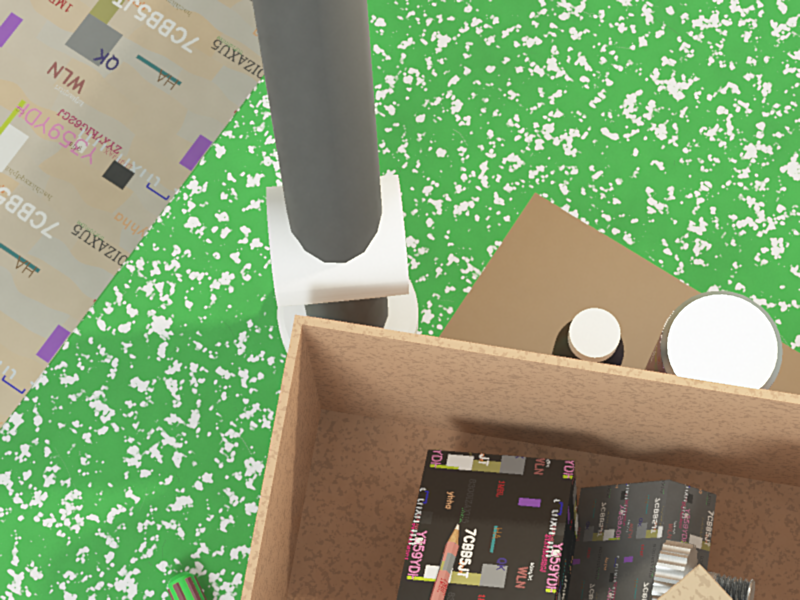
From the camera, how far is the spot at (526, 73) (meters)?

That's 1.37 meters.

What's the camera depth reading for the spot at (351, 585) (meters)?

Its depth is about 1.27 meters.

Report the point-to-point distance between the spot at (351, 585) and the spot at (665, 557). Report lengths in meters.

I'd say 0.23 meters.

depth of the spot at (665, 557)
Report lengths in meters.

1.14 meters or so.

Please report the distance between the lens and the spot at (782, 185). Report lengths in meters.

I'd say 1.35 meters.

